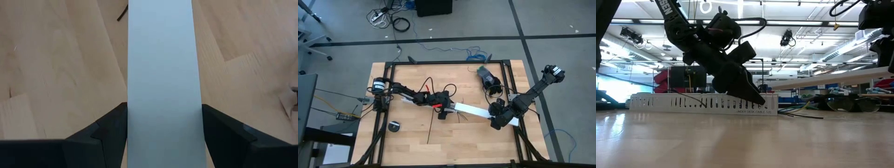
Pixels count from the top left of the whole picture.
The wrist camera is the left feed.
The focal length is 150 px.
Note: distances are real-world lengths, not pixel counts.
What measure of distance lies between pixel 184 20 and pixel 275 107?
0.17m

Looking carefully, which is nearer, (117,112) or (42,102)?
(117,112)

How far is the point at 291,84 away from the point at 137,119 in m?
0.21

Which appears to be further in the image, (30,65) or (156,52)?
(30,65)

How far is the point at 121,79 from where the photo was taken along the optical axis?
21.1 centimetres

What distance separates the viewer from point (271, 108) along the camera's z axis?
7.45 inches

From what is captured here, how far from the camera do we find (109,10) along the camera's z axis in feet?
0.73

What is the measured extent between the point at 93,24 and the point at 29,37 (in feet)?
0.31

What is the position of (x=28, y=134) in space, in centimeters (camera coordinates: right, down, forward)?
(-16.3, 6.6, 20.1)

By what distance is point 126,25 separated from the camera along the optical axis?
0.22 metres

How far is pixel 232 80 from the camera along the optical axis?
19.9 centimetres

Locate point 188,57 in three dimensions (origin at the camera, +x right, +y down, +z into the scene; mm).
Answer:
(28, -20, 110)

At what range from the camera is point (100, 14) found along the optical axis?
22.1cm

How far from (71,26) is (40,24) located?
4.6 cm

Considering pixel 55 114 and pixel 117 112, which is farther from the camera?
pixel 55 114

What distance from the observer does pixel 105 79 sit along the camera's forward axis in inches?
8.30

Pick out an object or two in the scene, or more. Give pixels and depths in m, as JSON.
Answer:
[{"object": "flat white lid", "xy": [160, 70], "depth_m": 0.109}]

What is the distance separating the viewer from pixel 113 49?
0.708 feet
